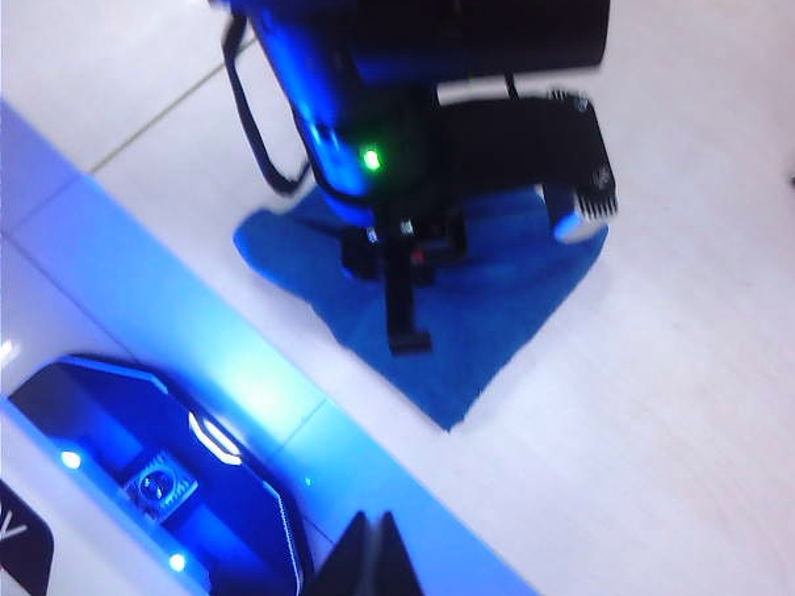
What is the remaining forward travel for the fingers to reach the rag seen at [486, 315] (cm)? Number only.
22.7

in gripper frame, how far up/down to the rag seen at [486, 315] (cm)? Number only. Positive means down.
11.5

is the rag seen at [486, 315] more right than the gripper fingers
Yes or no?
yes

